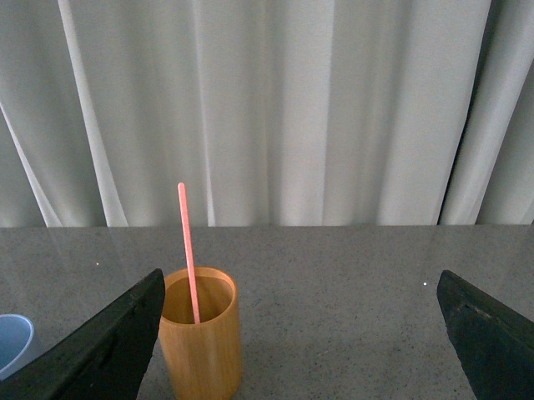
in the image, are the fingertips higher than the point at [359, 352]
yes
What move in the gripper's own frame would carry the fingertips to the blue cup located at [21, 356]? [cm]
left by 22.3, down by 18.9, forward by 10.5
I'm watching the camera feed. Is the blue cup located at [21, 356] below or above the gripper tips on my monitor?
below
